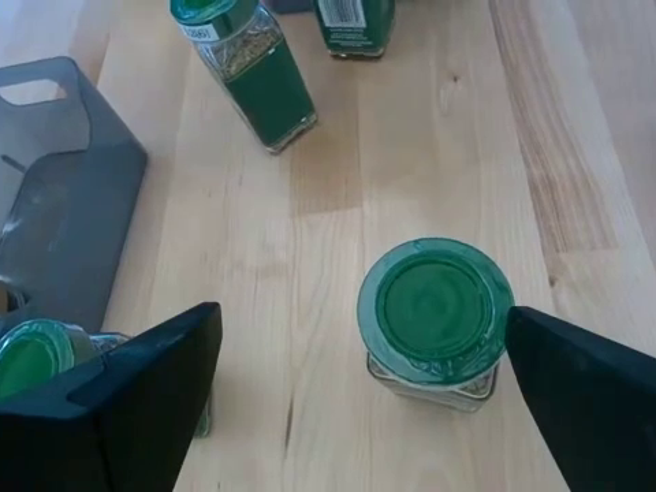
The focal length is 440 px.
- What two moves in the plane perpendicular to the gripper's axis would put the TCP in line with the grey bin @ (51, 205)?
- Move 0.212 m to the left and 0.028 m down.
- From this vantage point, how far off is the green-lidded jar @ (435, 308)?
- Estimated at 0.125 m.
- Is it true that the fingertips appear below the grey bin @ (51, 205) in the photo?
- Yes.
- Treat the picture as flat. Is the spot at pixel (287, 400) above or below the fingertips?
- The spot at pixel (287, 400) appears below the fingertips in the picture.
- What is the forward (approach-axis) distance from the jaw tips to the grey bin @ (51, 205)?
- 0.232 m from the fingertips.
